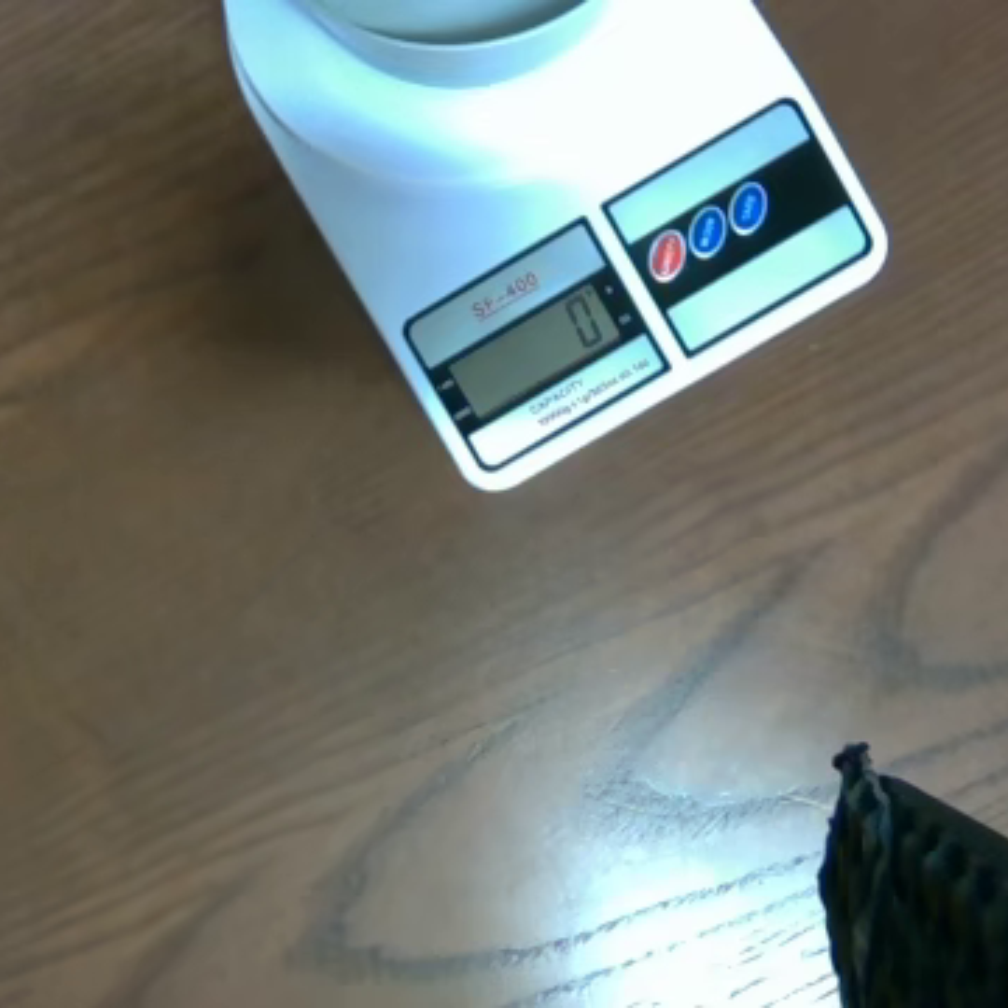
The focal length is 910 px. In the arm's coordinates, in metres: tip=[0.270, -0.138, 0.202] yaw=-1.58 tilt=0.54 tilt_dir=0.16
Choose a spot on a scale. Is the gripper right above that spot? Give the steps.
Scale: at (564, 163)
Going straight down, the gripper lands at: (465, 654)
Offset right in the picture ~ 0.031 m
Offset up in the picture ~ 0.152 m
Picture right, in the arm's axes = (cos(yaw), sin(yaw)) = (cos(-1.58), sin(-1.58)) = (-0.009, -1.000)
Picture up, in the arm's axes = (-sin(yaw), cos(yaw)) = (1.000, -0.009)
Move = offset right * picture right + offset up * picture up = 0.031 * (-0.009, -1.000) + 0.152 * (1.000, -0.009) = (0.152, -0.032) m
Target = tip + move = (0.270, -0.138) + (0.152, -0.032) = (0.422, -0.170) m
Distance to move = sqrt(0.152**2 + (-0.032)**2) = 0.155 m
Lined up (within 0.02 m)? 0.155 >= 0.02, so no
